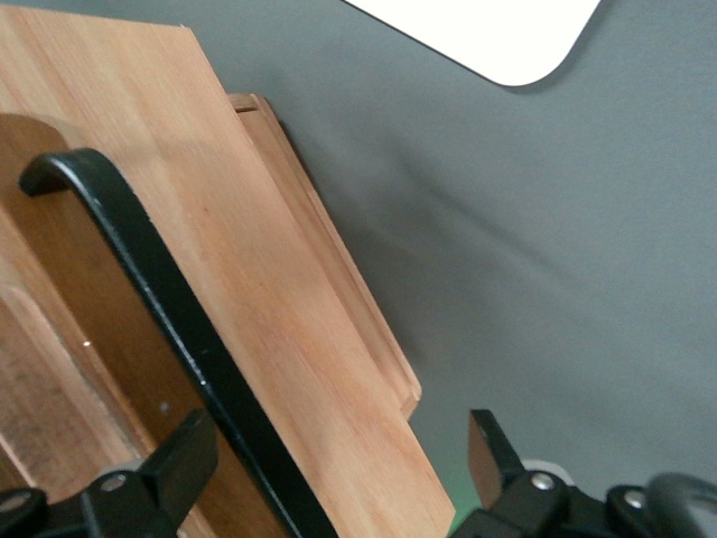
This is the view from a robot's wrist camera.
i need the depth for the point at (x=510, y=256)
Answer in millimeters.
Answer: 355 millimeters.
How big is the depth gap between the point at (x=260, y=438) and the point at (x=652, y=517) in millimeters?
Answer: 56 millimeters.
Which is closest to the camera between the point at (x=642, y=237) and the thin black bar handle seen at (x=169, y=304)?
Answer: The thin black bar handle seen at (x=169, y=304).
What is the direct line distance between the thin black bar handle seen at (x=169, y=304) and the point at (x=260, y=438) in millimeters?
Answer: 51 millimeters.
is the camera less than 500 millimeters away from the point at (x=540, y=323)
Answer: Yes.
